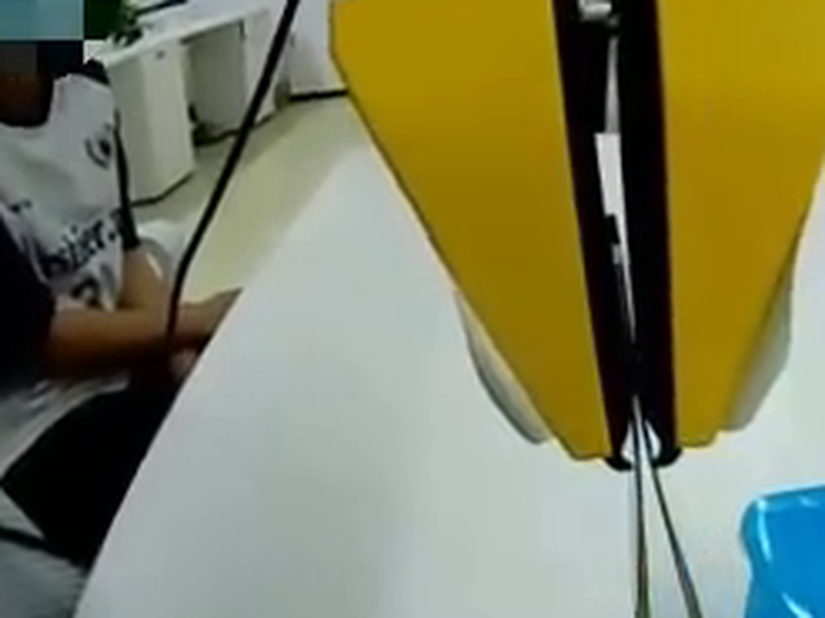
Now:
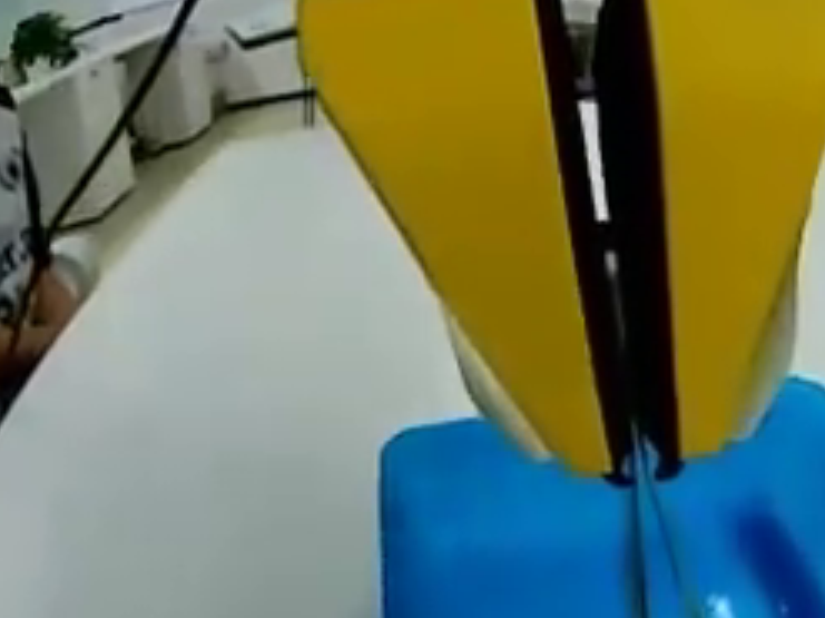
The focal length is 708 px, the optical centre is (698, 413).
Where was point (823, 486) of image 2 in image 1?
out of view
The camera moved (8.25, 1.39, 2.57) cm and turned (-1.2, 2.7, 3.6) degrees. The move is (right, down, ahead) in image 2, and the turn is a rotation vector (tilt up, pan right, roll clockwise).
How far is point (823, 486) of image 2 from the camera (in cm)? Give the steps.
Match in image 1: out of view, so can't triangulate
Depth by eye ≈ 19.0 cm
